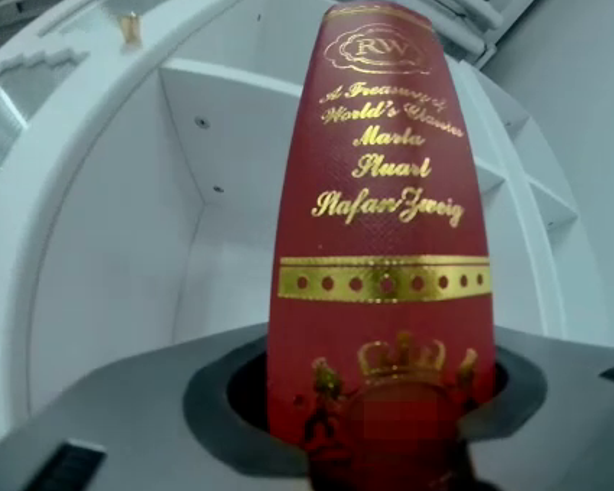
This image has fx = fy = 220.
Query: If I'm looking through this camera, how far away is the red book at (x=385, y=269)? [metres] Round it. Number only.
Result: 0.06
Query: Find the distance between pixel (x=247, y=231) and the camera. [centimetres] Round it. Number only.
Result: 36
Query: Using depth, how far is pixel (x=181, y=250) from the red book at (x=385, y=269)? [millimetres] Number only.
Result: 316
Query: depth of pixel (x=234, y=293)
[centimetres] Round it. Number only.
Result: 34
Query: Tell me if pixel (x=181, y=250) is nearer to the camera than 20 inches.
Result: yep
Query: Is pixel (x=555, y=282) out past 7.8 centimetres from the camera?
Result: yep
